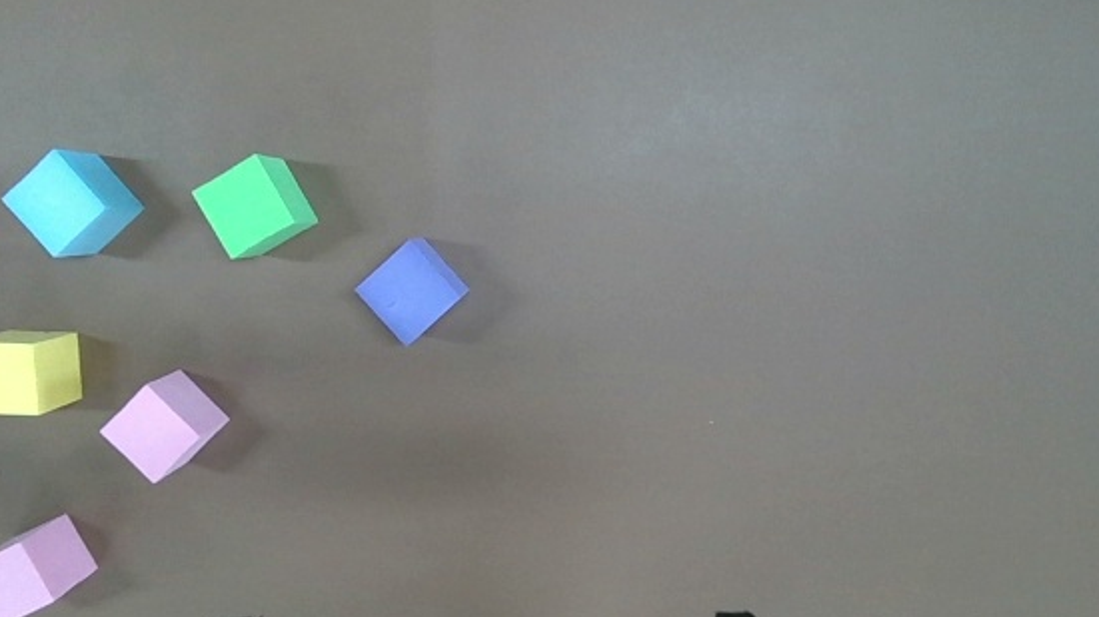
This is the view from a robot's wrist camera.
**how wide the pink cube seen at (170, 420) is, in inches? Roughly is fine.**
3 in

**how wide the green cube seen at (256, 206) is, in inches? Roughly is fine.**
3 in

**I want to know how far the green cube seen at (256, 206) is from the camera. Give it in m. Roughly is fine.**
0.59 m

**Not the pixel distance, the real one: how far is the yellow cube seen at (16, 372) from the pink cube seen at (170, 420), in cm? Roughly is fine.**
13 cm

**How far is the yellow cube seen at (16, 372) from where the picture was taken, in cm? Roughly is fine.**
62 cm

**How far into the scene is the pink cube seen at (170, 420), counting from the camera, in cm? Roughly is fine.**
63 cm

